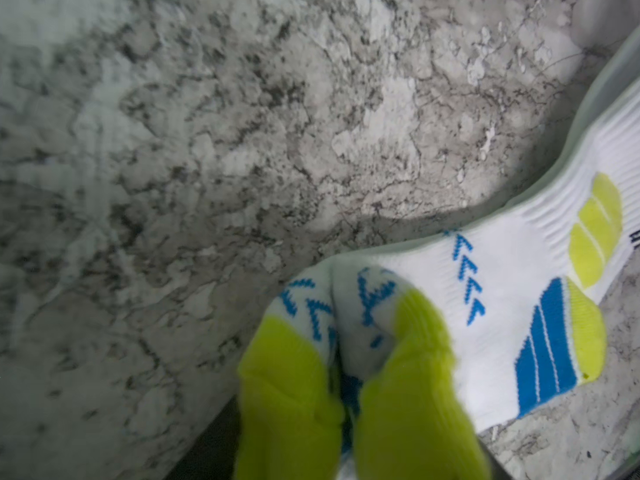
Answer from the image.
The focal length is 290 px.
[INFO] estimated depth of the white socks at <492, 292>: 10.6 cm.
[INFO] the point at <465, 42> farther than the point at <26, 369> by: 5.7 cm.
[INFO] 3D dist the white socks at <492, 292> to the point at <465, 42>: 10.5 cm.
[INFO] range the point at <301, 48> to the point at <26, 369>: 11.2 cm.
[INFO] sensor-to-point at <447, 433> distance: 6.1 cm.
